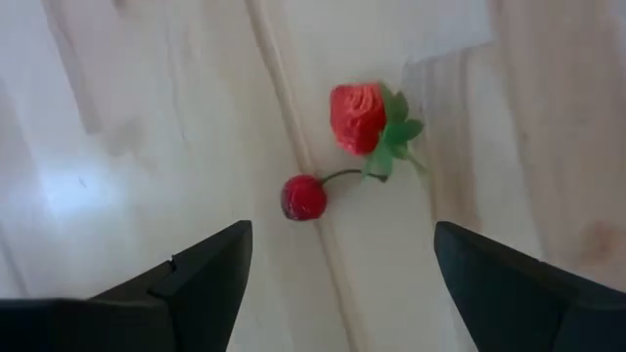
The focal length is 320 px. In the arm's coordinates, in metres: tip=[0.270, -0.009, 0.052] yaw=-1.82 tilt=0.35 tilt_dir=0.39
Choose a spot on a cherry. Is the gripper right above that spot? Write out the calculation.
Cherry: pixel (304, 198)
Going straight down, the gripper lands at: (358, 210)
Offset right in the picture ≈ -0.024 m
Offset up in the picture ≈ 0.007 m
Picture right, in the arm's axes = (cos(yaw), sin(yaw)) = (cos(-1.82), sin(-1.82)) = (-0.247, -0.969)
Picture up, in the arm's axes = (-sin(yaw), cos(yaw)) = (0.969, -0.247)
Move = offset right * picture right + offset up * picture up = -0.024 * (-0.247, -0.969) + 0.007 * (0.969, -0.247) = (0.013, 0.022) m
New position = tip + move = (0.270, -0.009) + (0.013, 0.022) = (0.283, 0.013) m
Length of the move = sqrt(0.013^2 + 0.022^2) = 0.026 m
Lined up (within 0.02 m)? 0.026 >= 0.02, so no
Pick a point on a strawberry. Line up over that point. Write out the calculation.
Strawberry: pixel (364, 117)
Going straight down, the gripper lands at: (358, 210)
Offset right in the picture ≈ 0.005 m
Offset up in the picture ≈ 0.042 m
Picture right, in the arm's axes = (cos(yaw), sin(yaw)) = (cos(-1.82), sin(-1.82)) = (-0.247, -0.969)
Picture up, in the arm's axes = (-sin(yaw), cos(yaw)) = (0.969, -0.247)
Move = offset right * picture right + offset up * picture up = 0.005 * (-0.247, -0.969) + 0.042 * (0.969, -0.247) = (0.039, -0.015) m
New position = tip + move = (0.270, -0.009) + (0.039, -0.015) = (0.309, -0.024) m
Length of the move = sqrt(0.039^2 + (-0.015)^2) = 0.042 m
Lined up before moving (within 0.02 m)? 0.042 >= 0.02, so no
